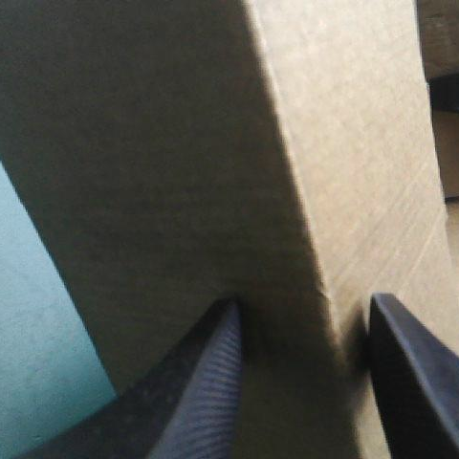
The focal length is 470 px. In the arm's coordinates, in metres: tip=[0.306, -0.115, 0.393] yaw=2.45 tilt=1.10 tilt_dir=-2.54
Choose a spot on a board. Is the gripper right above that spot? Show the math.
Board: pixel (301, 310)
Going straight down, the gripper lands at: (305, 330)
Gap right in the picture ≈ -0.007 m
Gap up in the picture ≈ -0.001 m
Picture right, in the arm's axes = (cos(yaw), sin(yaw)) = (cos(2.45), sin(2.45)) = (-0.770, 0.638)
Picture up, in the arm's axes = (-sin(yaw), cos(yaw)) = (-0.638, -0.770)
Move = gap right · picture right + gap up · picture up = -0.007 · (-0.770, 0.638) + (-0.001) · (-0.638, -0.770) = (0.006, -0.004) m
New position = tip + move = (0.306, -0.115) + (0.006, -0.004) = (0.312, -0.119) m
Distance to move = √(0.006² + (-0.004)²) = 0.007 m
Lined up (within 0.02 m)? 0.007 < 0.02, so yes
